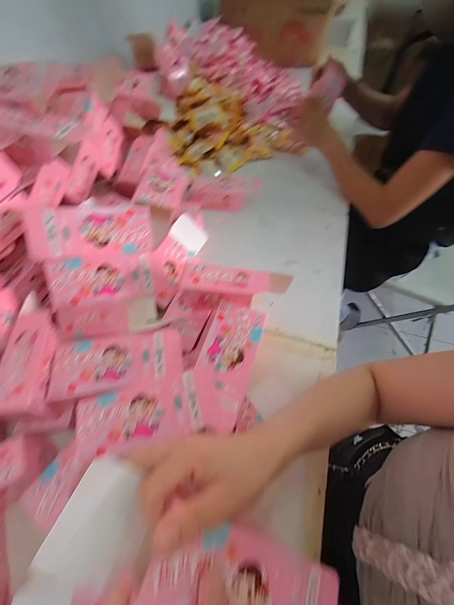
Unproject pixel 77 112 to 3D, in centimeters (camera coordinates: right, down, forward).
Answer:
(-27.8, -35.1, 47.8)

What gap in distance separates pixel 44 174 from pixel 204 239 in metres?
0.279

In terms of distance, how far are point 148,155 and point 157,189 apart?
7.45 inches

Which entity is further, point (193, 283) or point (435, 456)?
point (193, 283)

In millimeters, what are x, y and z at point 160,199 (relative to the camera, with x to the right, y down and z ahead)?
(-119, -184, 459)

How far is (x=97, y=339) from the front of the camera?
0.353 metres

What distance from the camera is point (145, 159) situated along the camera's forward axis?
58.5 cm

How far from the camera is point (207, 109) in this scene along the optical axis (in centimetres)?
71.4

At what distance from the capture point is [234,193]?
61.1cm

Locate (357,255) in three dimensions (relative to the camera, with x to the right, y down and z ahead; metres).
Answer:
(0.384, -0.138, 0.761)

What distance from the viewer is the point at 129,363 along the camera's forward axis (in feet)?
1.110

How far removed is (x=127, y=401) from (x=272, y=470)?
0.182 m

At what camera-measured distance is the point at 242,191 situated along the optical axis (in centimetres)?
61.9

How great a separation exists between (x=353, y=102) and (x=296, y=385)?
34.48 inches

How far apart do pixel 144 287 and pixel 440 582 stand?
43.3 centimetres

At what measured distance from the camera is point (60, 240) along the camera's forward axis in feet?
1.199

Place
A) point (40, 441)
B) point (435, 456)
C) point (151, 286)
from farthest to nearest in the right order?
point (151, 286) > point (40, 441) > point (435, 456)

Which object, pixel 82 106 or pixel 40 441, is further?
pixel 82 106

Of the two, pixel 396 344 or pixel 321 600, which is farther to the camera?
pixel 396 344

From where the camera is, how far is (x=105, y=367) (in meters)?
0.334

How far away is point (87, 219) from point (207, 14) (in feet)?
4.474

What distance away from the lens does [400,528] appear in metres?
0.232

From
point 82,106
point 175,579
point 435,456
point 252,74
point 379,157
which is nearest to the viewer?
point 175,579
